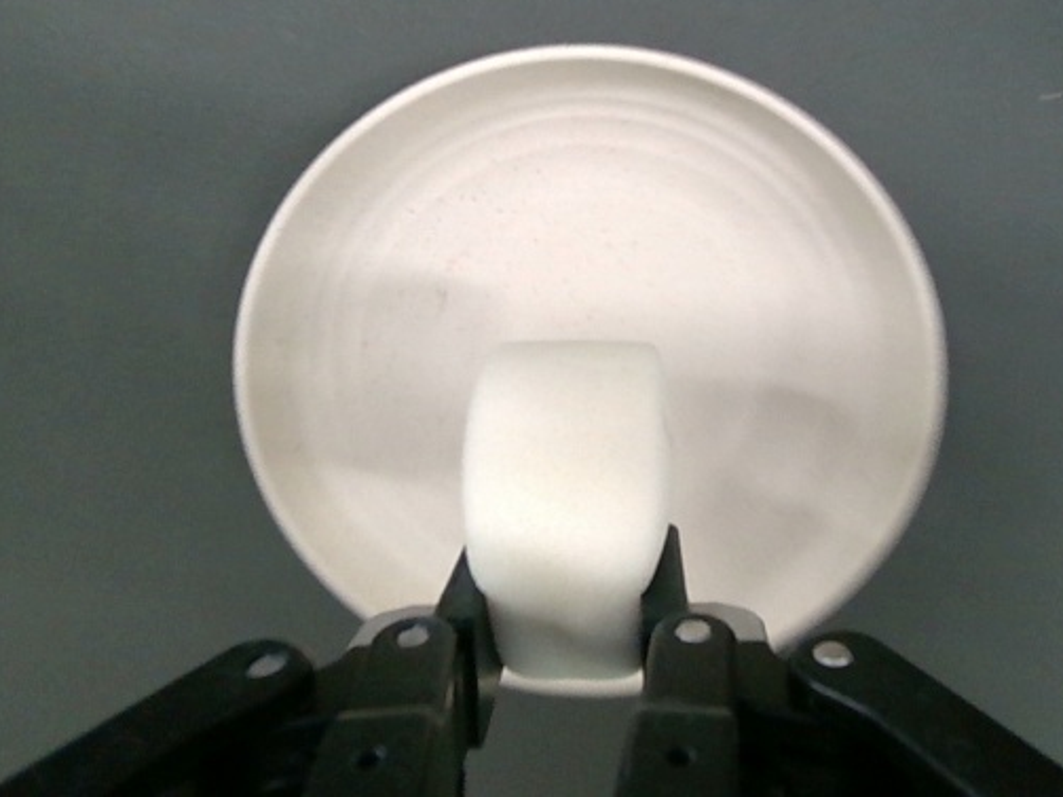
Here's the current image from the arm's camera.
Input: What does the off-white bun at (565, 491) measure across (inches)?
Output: 1.3 inches
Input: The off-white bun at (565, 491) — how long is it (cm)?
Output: 5.8 centimeters
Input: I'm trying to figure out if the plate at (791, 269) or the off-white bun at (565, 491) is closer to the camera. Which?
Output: the off-white bun
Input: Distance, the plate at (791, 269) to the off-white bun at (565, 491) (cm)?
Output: 13.4 centimeters
